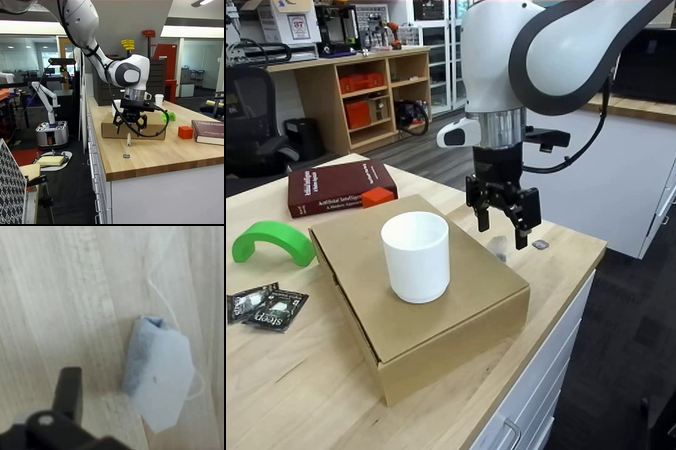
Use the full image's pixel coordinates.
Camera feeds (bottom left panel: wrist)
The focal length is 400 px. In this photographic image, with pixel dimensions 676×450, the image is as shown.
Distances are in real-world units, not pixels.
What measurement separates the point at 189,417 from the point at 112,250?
0.341ft

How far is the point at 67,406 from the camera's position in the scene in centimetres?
12.6

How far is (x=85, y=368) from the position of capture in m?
0.207

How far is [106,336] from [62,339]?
0.022 meters

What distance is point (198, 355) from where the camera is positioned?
0.704 feet

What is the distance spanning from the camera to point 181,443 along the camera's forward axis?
0.231m

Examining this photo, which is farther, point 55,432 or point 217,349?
point 217,349

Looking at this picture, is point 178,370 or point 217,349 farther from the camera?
point 217,349

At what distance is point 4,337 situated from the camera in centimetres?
19.5

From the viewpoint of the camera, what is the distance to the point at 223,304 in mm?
207

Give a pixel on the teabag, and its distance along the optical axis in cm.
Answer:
(160, 372), 17.8 cm

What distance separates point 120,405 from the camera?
0.217 m

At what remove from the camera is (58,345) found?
201mm

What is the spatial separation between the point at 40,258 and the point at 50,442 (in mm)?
104

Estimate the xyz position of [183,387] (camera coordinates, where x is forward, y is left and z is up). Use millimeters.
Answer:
(165, -30, -20)

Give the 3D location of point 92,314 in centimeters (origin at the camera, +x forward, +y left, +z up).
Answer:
(19.8, 1.0, 1.2)

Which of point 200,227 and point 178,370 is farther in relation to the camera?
point 200,227

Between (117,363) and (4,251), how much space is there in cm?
7.8
